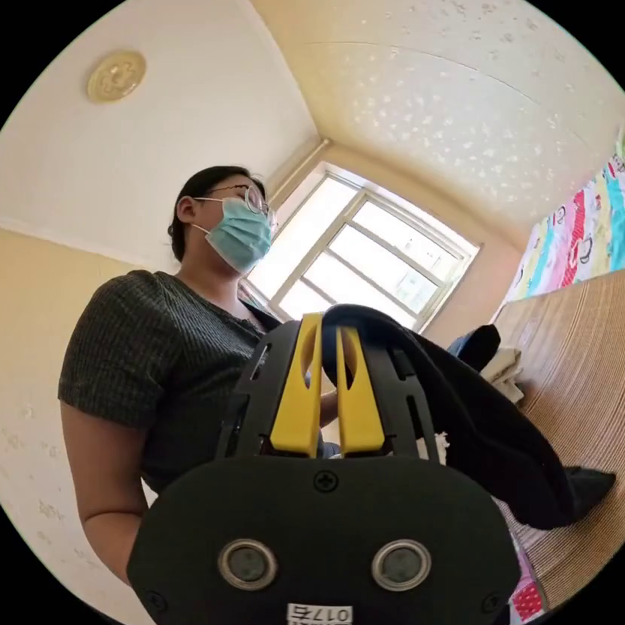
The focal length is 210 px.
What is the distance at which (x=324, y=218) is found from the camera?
7.593ft

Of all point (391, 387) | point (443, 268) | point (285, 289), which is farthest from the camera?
point (285, 289)

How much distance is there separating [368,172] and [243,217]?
2.201m

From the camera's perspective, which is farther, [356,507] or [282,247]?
[282,247]

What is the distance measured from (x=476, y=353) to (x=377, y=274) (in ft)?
4.796

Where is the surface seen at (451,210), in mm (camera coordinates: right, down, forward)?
(1279, -971, 1580)

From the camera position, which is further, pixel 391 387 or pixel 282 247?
pixel 282 247

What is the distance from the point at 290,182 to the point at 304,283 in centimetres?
122.0

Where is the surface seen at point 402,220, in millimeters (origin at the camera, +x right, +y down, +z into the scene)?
(906, -952, 1923)

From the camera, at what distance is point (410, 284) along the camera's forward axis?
185.5 cm

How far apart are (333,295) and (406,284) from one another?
73.7cm

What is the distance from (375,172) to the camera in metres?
1.897

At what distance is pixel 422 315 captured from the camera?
176.8cm

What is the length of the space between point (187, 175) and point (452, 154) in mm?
2292

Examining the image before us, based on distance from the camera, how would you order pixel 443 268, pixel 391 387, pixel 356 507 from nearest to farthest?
pixel 356 507 → pixel 391 387 → pixel 443 268

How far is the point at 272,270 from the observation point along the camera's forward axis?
2.526 metres

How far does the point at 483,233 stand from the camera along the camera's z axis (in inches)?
56.82

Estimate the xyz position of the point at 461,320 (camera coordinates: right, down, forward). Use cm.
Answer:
(126.2, 5.5, 152.3)

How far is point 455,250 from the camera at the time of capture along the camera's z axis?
1.670 metres

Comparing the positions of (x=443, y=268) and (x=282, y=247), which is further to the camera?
(x=282, y=247)

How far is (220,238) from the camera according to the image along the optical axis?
322mm

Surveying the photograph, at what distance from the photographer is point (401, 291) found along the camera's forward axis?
6.182 ft

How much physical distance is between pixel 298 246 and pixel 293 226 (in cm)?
29.0
